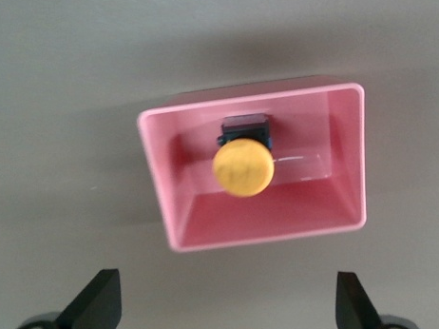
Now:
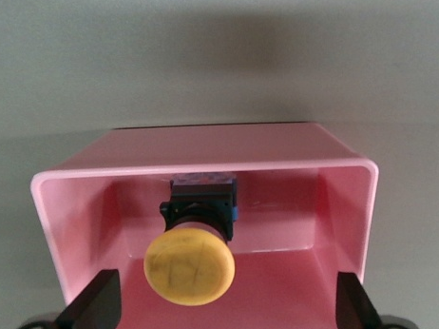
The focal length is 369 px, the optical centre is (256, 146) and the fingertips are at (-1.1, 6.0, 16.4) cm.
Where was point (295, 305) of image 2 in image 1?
[318, 210]
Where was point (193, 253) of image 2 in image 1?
[245, 154]
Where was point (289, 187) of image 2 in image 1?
[307, 128]
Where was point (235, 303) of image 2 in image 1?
[276, 212]
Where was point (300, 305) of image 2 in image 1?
[323, 209]
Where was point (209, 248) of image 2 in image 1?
[255, 150]
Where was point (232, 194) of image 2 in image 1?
[266, 128]
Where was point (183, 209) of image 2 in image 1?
[234, 137]
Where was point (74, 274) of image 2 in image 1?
[166, 184]
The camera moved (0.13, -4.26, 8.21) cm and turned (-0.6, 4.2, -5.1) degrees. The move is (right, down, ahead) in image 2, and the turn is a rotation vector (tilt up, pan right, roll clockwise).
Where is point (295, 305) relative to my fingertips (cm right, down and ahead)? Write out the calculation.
Same point in image 1: (318, 210)
Lens distortion: small
With the camera's turn undone = (318, 210) rotated by (0.6, -4.2, 5.1) degrees = (285, 209)
Disparity in y = 209 - 305 = -96 px
Pixels from centre = 209 - 146 = 63 px
Depth = (focal length × move down - pixels from centre × move ahead) / disparity = (369 × (-4.26) - 63 × 8.21) / (-96) = (-1571.94 - 517.23) / (-96) = -2089.17 / (-96) = 21.8 cm
Right of the camera = (x - centre x) × depth / focal length = (295 - 256) × 21.8 / 369 = 2.3 cm
Down from the camera = (y - centre y) × depth / focal length = (305 - 146) × 21.8 / 369 = 9.4 cm
Offset = (right, down, depth) - fingertips = (2.3, 9.4, 21.8) - (-1.1, 6.0, 16.4) = (3.4, 3.4, 5.4) cm
Between the fingers? no
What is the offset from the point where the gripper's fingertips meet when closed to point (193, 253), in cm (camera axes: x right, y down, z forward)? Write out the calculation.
Same point in image 1: (245, 154)
Lens distortion: small
With the camera's turn undone = (245, 154) rotated by (0.6, -4.2, 5.1) degrees = (217, 148)
Disparity in y = 148 - 253 = -105 px
Pixels from centre = 148 - 146 = 2 px
Depth = (focal length × move down - pixels from centre × move ahead) / disparity = (369 × (-4.26) - 2 × 8.21) / (-105) = (-1571.94 - 16.42) / (-105) = -1588.36 / (-105) = 15.1 cm
Right of the camera = (x - centre x) × depth / focal length = (193 - 256) × 15.1 / 369 = -2.6 cm
Down from the camera = (y - centre y) × depth / focal length = (253 - 146) × 15.1 / 369 = 4.4 cm
Offset = (right, down, depth) - fingertips = (-2.6, 4.4, 15.1) - (-1.1, 6.0, 16.4) = (-1.5, -1.6, -1.3) cm
Between the fingers? maybe
